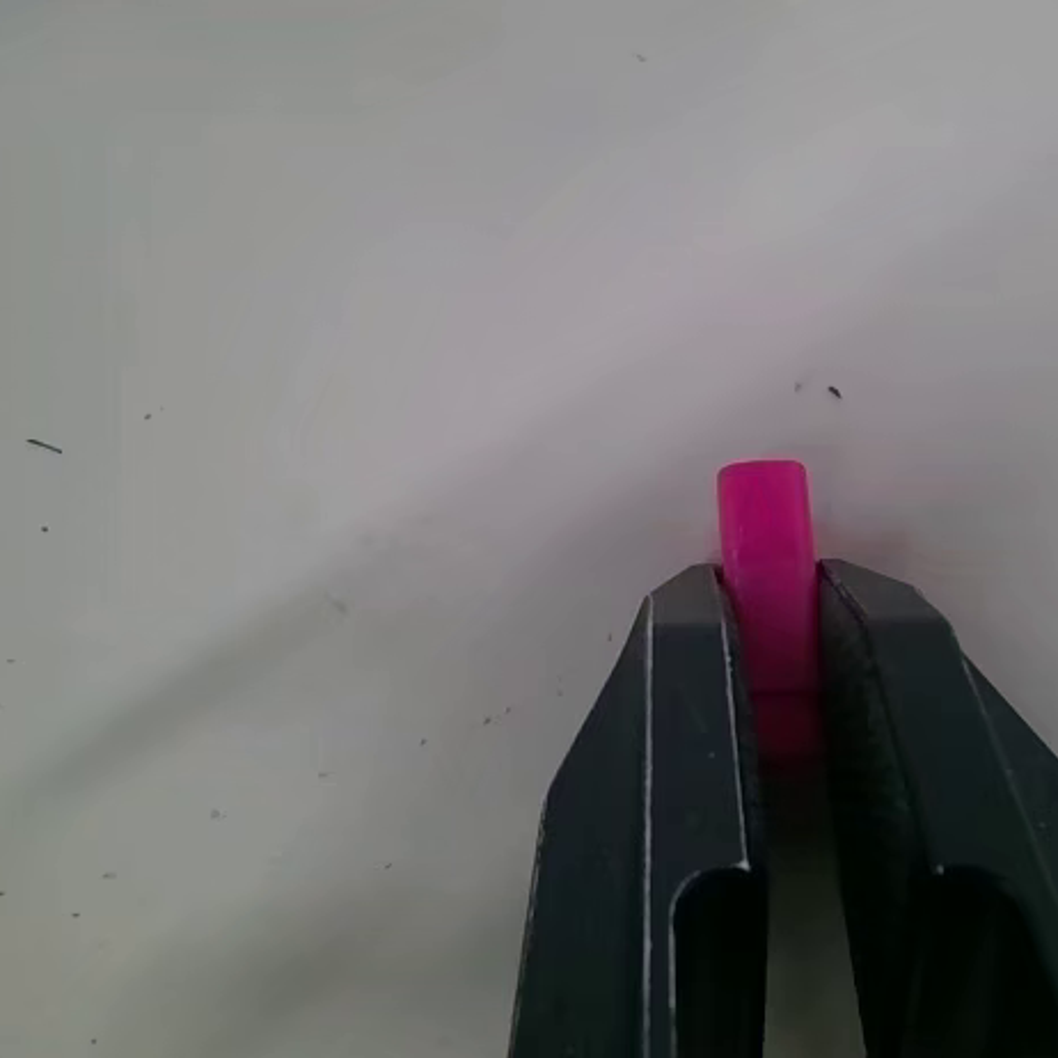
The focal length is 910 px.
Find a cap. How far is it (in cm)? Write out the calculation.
Pixel: (763, 539)
Edge pixels: (761, 462), (784, 761)
Apparent span = sqrt((784 - 761)^2 + (761 - 462)^2) = 300 px
True span ≈ 3.0 cm
Depth = focal length * true span / apparent span = 910 * 3.0 / 300 = 9.1 cm
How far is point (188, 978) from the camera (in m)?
0.09
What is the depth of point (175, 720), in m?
0.10
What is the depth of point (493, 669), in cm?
10.3
